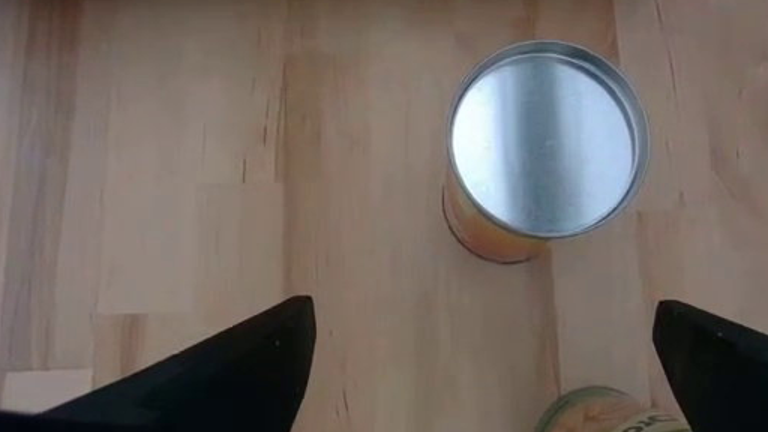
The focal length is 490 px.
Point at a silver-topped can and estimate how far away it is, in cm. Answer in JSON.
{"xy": [546, 140], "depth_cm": 16.2}
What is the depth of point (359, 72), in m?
0.26
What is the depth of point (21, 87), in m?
0.26
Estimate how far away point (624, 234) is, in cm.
25.6
